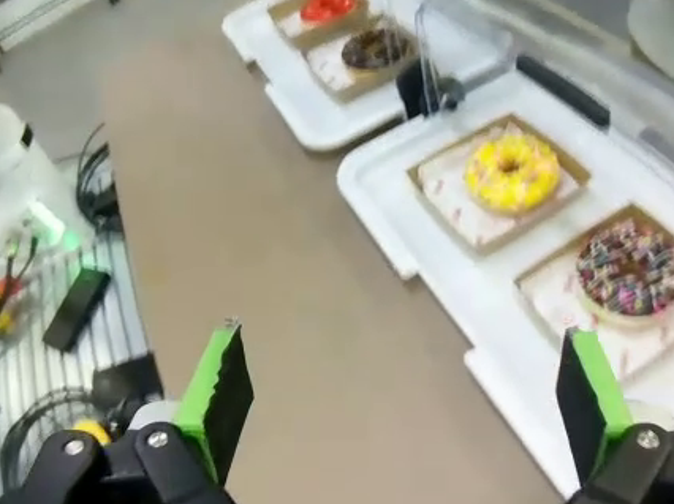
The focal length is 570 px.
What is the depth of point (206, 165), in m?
0.730
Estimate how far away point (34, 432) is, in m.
0.647
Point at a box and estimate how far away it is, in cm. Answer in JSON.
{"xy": [548, 286], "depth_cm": 48.5}
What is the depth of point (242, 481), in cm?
42.9
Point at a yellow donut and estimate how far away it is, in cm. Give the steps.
Location: (513, 173)
Endpoints: (473, 193), (554, 153)
Size in the image = sqrt((554 - 473)**2 + (193 - 153)**2) = 90 px
Physical size ~ 9.2 cm
Depth = focal length * physical size / size in the image = 570 * 9.2 / 90 = 58.3 cm
